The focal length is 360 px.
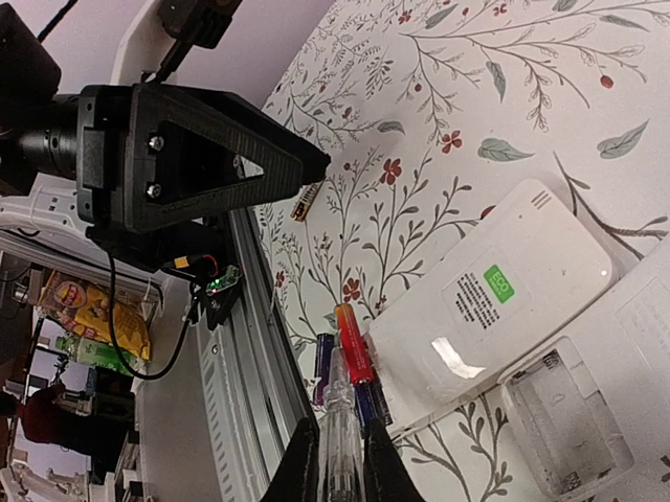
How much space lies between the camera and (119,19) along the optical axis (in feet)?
1.233

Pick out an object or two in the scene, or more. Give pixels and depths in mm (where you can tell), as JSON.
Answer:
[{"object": "red-orange battery", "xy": [353, 343], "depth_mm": 168}, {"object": "white panel", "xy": [492, 303], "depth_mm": 120}, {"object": "lone battery", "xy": [306, 202]}, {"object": "dark batteries", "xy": [322, 385]}, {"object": "remote control", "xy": [586, 397], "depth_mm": 84}]

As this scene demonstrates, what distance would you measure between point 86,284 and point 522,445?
0.745m

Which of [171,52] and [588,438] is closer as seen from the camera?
[588,438]

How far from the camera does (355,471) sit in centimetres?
6.6

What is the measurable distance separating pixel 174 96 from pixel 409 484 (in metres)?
0.153

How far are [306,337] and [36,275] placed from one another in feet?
2.503

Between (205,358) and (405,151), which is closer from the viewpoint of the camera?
(405,151)

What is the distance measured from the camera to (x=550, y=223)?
4.33 inches

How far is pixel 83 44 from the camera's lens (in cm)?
37.3

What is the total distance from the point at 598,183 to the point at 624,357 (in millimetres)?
70

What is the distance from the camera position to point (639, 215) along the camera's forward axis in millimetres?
96

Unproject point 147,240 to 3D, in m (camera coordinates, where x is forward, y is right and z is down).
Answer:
(0.336, -0.197, -0.010)

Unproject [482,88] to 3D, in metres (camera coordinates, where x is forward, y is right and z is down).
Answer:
(0.175, 0.081, -0.090)

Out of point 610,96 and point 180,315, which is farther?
point 180,315

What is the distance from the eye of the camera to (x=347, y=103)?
29.2 cm

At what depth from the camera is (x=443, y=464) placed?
0.421 ft

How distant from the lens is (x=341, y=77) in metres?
0.319
